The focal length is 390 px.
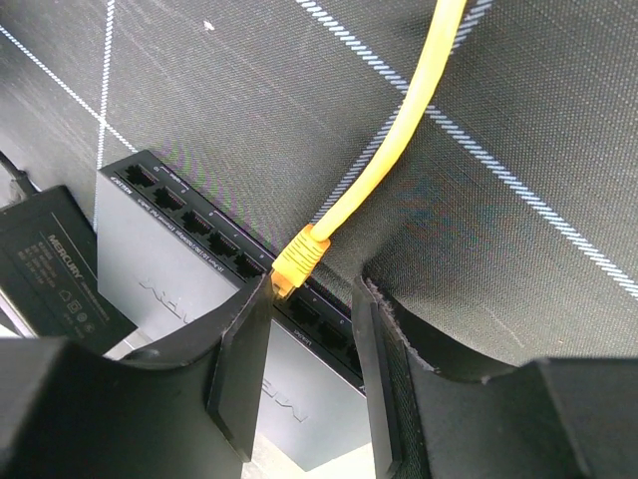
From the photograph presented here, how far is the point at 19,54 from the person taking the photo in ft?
0.616

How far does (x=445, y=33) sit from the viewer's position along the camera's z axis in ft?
0.284

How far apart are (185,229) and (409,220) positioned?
0.294 ft

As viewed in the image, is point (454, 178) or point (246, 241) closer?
point (454, 178)

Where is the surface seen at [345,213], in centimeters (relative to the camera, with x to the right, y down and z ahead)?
(0.8, -0.8, 12.7)

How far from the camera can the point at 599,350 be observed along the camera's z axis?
11.5cm

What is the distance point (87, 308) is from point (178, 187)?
129 mm

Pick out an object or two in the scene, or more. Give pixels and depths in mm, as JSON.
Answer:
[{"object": "yellow plug", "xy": [299, 261], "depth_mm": 143}]

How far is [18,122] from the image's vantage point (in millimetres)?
224

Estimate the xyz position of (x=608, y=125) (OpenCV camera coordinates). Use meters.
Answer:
(0.065, -0.026, 0.087)

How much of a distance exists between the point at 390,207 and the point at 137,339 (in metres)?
0.265

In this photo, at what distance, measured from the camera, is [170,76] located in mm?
146

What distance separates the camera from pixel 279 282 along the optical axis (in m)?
0.150

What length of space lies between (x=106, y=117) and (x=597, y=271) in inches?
7.90

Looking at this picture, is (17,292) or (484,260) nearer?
(484,260)

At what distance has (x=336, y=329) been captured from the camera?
15.5 centimetres

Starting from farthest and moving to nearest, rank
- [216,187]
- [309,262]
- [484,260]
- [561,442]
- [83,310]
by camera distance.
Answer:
[83,310], [216,187], [309,262], [484,260], [561,442]

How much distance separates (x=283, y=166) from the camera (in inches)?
5.54
